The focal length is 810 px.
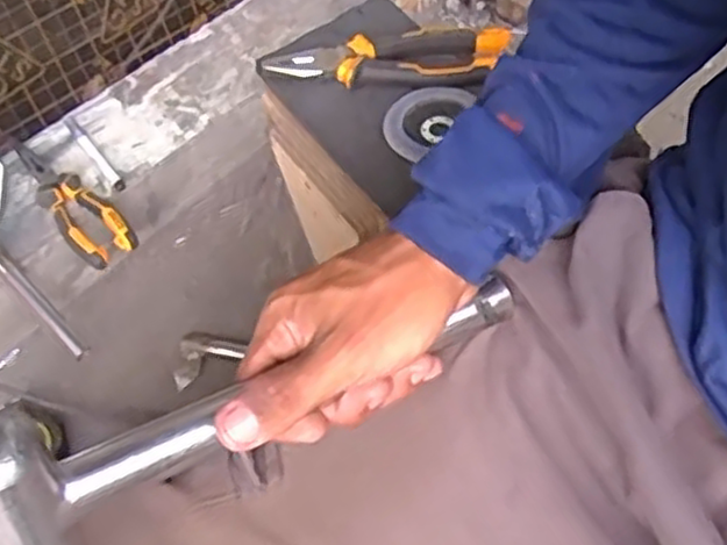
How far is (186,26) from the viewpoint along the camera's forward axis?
1.089m

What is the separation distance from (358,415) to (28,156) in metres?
0.641

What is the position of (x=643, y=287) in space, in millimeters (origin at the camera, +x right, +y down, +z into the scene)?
(131, 7, 380)

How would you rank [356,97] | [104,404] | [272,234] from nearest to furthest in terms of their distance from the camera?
[356,97] → [104,404] → [272,234]

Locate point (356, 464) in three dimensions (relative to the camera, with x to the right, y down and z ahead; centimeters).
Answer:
(-0.4, 9.4, 40.7)

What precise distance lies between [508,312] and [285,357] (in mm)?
120

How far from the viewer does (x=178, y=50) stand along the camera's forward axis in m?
0.979

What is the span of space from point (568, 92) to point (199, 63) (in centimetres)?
70.3

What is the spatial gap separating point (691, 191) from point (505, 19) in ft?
2.590

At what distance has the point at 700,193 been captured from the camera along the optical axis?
0.367 meters

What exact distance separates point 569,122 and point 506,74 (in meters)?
0.037

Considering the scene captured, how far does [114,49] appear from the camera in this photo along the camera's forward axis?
102.7cm

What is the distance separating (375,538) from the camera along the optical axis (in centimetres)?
38.3

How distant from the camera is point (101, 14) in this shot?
0.992 metres

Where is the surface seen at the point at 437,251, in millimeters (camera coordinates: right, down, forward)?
(34, -10, 370)

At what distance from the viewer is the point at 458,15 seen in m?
1.102

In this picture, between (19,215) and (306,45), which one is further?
(19,215)

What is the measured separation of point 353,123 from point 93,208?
35.4cm

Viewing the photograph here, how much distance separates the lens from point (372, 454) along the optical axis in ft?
1.333

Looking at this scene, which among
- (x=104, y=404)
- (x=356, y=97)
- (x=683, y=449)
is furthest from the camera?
(x=104, y=404)

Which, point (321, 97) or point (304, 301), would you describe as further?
point (321, 97)

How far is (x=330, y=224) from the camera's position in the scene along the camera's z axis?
2.099 ft

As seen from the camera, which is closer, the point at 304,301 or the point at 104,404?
the point at 304,301
